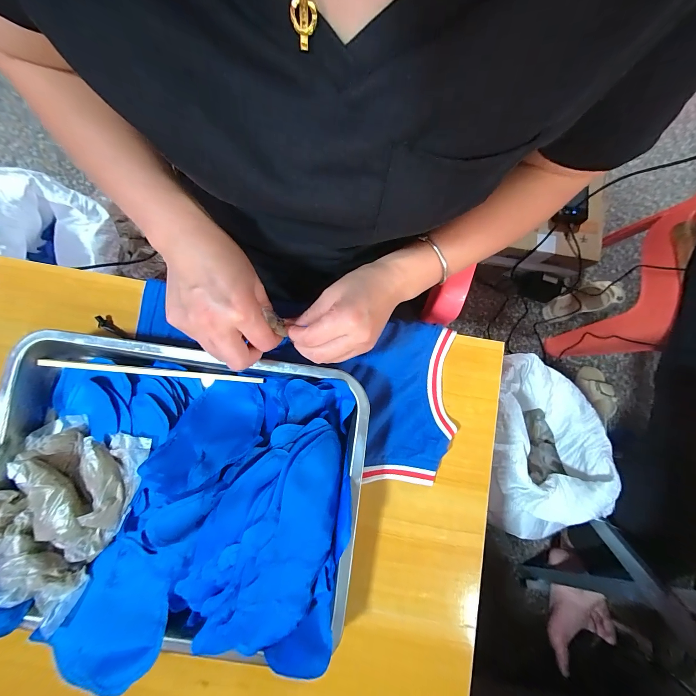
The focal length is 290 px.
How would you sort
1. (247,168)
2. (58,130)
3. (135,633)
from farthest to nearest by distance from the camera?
(135,633)
(58,130)
(247,168)

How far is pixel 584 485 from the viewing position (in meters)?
0.503

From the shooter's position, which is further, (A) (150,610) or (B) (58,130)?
(A) (150,610)

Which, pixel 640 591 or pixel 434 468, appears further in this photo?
pixel 640 591

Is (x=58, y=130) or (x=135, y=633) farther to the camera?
(x=135, y=633)

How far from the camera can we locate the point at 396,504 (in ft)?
1.048

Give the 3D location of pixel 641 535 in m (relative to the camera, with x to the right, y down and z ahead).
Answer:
(0.504, 0.323, 0.502)

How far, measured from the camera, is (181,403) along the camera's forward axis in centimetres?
30.9

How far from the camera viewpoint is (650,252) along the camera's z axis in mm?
593

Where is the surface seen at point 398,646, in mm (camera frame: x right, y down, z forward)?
(54, 317, 310)

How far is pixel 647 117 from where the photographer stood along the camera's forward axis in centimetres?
20.2

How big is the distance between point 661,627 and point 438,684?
1.088m

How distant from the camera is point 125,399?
30.4 cm

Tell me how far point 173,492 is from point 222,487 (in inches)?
2.15

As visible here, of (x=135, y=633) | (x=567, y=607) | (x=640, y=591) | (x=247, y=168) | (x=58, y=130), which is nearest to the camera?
(x=247, y=168)

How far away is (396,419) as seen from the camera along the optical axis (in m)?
0.318

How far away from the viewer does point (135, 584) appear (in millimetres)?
282

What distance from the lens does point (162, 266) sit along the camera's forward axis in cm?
71.3

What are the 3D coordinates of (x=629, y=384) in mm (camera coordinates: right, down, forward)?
(812, 104, 842)

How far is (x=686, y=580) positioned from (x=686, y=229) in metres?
0.573

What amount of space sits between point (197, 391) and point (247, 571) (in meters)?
0.175

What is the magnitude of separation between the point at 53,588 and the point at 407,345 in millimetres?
421

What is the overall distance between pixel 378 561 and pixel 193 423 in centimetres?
24.4
